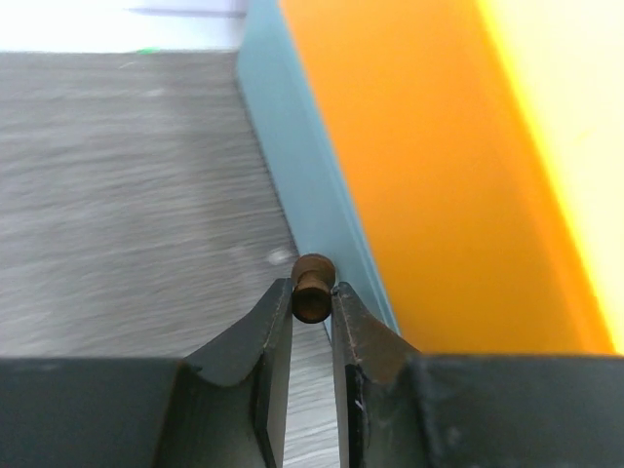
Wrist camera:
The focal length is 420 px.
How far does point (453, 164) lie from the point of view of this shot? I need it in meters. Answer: About 0.106 m
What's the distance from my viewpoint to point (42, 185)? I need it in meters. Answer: About 0.179 m
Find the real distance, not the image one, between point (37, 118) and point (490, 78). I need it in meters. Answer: About 0.184 m
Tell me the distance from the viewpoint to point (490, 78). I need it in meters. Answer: About 0.090 m
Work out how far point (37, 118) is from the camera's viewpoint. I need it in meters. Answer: About 0.183 m
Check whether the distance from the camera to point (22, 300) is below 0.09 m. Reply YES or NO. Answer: NO
